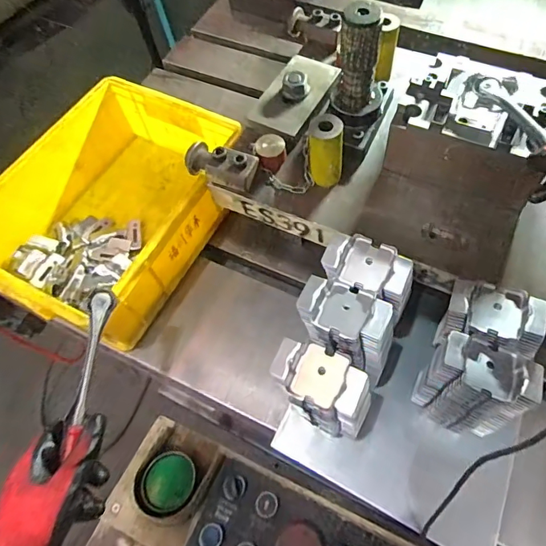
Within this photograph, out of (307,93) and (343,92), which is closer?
(343,92)

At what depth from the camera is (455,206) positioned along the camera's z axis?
54.4cm

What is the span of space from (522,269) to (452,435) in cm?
22.3

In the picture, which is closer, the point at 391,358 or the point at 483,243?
the point at 483,243

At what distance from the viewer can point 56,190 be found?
0.713 m

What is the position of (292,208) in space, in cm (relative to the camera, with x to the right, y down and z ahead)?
(2.8, -8.7, 57.4)

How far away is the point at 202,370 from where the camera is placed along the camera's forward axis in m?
0.628

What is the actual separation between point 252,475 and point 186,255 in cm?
32.4

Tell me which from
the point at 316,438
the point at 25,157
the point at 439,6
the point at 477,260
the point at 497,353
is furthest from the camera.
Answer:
the point at 439,6

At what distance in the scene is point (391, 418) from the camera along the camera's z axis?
58.8 centimetres

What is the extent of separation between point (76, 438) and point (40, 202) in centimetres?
39.0

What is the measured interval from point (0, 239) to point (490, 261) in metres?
0.659

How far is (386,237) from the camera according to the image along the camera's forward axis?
1.779 feet

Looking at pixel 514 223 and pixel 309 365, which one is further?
pixel 514 223

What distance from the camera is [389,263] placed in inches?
18.63

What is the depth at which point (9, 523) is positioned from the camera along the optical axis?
42.0cm

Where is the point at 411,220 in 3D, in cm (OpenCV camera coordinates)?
(17.4, -6.8, 54.4)

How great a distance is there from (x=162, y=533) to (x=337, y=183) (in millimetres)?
528

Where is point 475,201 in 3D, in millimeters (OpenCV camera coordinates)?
(259, -93, 547)

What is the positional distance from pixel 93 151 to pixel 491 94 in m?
0.604

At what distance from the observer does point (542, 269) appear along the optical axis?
505 millimetres

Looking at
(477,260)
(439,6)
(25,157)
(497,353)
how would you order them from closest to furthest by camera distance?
1. (497,353)
2. (477,260)
3. (25,157)
4. (439,6)

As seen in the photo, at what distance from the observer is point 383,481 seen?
56.4 cm
